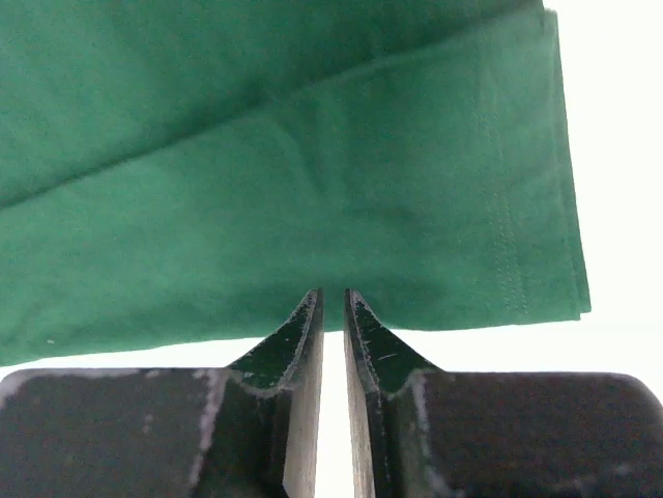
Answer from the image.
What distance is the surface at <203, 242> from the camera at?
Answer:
20.1 cm
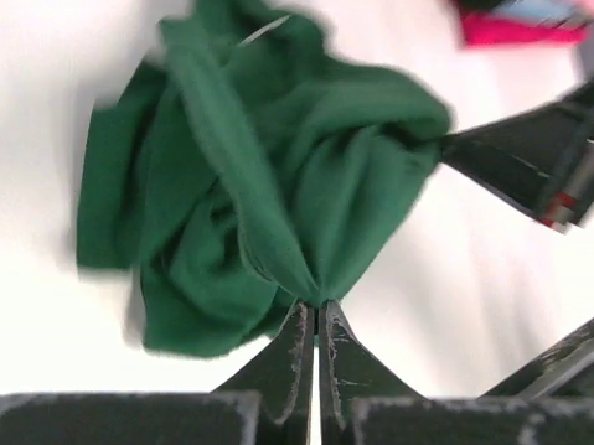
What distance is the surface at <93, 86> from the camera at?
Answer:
32.0 cm
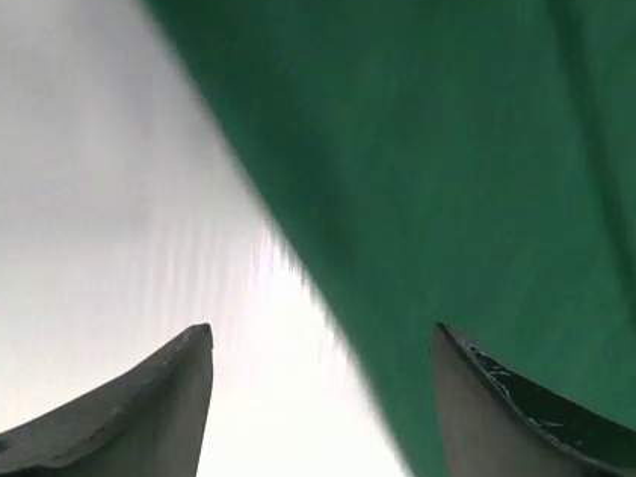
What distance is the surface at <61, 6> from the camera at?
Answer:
15.3 cm
